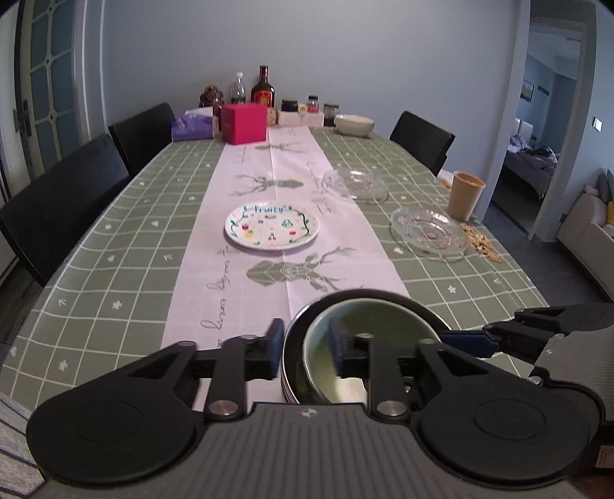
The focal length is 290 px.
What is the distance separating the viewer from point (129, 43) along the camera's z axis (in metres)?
0.79

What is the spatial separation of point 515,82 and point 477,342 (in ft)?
5.53

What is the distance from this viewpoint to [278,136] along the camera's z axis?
2.991 feet

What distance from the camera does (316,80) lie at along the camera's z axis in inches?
40.99

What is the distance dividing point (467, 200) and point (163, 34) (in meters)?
1.26

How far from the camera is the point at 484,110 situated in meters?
1.17

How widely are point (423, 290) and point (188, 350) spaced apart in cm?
33.4

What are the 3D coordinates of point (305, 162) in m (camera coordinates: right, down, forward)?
(-0.005, -0.240, 0.705)

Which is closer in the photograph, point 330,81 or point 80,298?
point 80,298

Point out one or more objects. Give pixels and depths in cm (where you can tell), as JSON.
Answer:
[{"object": "dark bowl", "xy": [368, 298]}, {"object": "tan cup", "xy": [465, 195], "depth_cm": 50.5}, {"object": "pale green bowl", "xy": [378, 326], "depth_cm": 19.2}, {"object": "white bowl", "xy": [354, 125], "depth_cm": 92.4}, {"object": "painted fruit plate", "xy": [271, 227], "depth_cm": 44.4}]

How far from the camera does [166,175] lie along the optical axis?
60.6cm

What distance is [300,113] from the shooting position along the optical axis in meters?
1.04

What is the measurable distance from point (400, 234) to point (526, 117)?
542.3cm

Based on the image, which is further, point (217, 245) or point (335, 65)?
point (335, 65)

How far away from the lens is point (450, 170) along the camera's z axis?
1.37m

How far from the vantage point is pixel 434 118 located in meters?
1.19

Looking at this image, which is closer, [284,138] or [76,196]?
[76,196]

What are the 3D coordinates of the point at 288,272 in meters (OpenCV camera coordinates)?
(-0.025, 0.020, 0.367)
